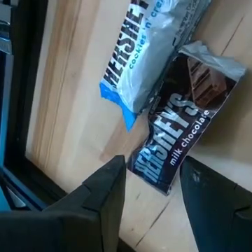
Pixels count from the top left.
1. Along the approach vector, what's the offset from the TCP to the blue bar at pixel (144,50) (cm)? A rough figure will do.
1cm.
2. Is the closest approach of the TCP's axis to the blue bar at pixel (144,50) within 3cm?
No.
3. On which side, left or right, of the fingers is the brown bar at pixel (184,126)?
Right.
